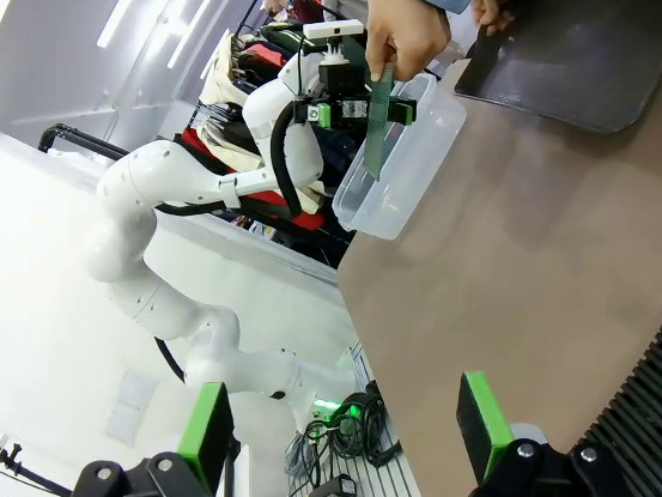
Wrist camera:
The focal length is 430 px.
The spot at pixel (449, 230) sits 66cm from the camera.
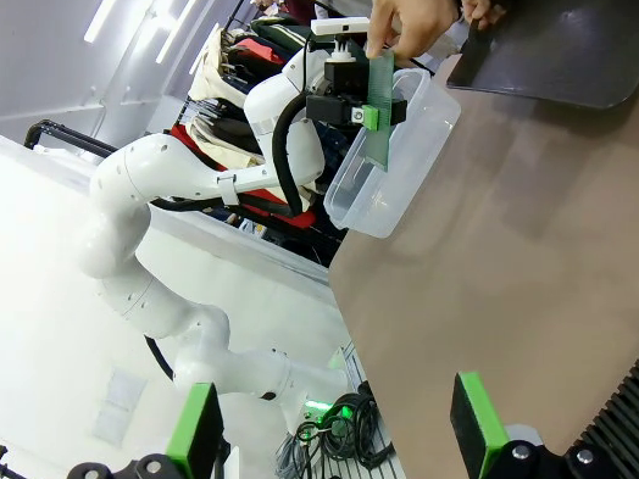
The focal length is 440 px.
The spot at pixel (538, 174) sits 50cm from the camera.
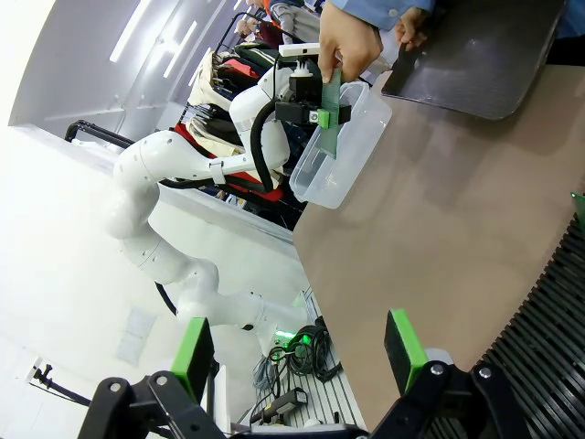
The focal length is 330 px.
The spot at pixel (262, 268) sits 209cm from the camera.
